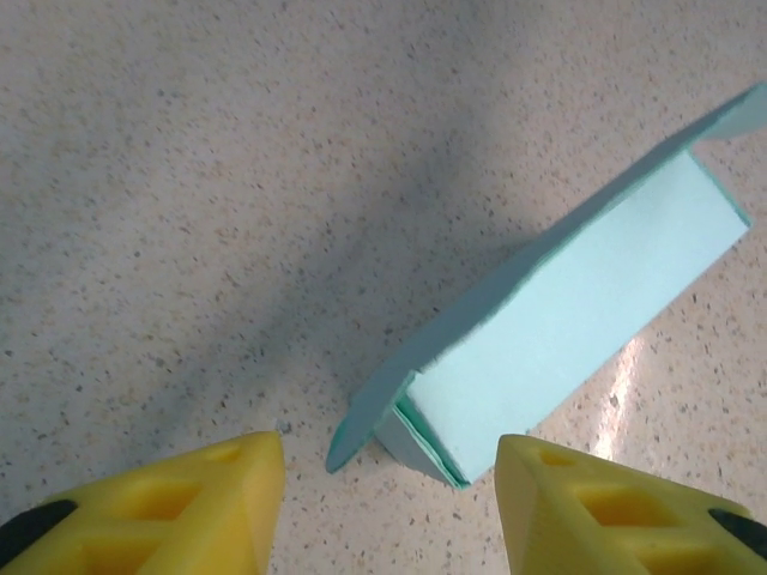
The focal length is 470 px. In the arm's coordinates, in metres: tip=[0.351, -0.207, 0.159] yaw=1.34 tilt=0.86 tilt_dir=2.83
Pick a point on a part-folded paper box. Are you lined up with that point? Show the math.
Part-folded paper box: pixel (491, 365)
Where the gripper would land if lowered vertically: (365, 468)
Error right in the picture ~ 0.034 m
Error up in the picture ~ 0.029 m
Picture right, in the arm's axes = (cos(yaw), sin(yaw)) = (cos(1.34), sin(1.34)) = (0.229, 0.973)
Picture up, in the arm's axes = (-sin(yaw), cos(yaw)) = (-0.973, 0.229)
Move = error right * picture right + error up * picture up = 0.034 * (0.229, 0.973) + 0.029 * (-0.973, 0.229) = (-0.020, 0.040) m
Goal = tip + move = (0.351, -0.207) + (-0.020, 0.040) = (0.331, -0.167) m
Length of the move = sqrt((-0.020)**2 + 0.040**2) = 0.045 m
Lined up (within 0.02 m)? 0.045 >= 0.02, so no
